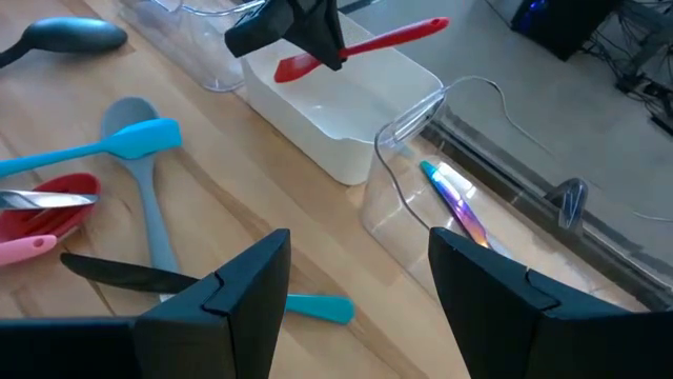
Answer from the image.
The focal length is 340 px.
Suppose a coordinate system puts the purple-blue utensil @ (455, 195) at a higher x than the grey spoon @ (147, 226). Toward which image side, left or right, does x increase? right
Along the image's horizontal, which way should someone push the red spatula @ (362, 45) to move it toward the grey spoon @ (147, 226), right or left? left
Suppose a toss meant for the teal spatula @ (100, 147) hit the red spatula @ (362, 45) instead. Did it go wide to the right or left of the target, as seen by the camera? right
A gripper heading camera-right to come level with the purple-blue utensil @ (455, 195) halts here. Which error is this, overshot or stopped short? stopped short
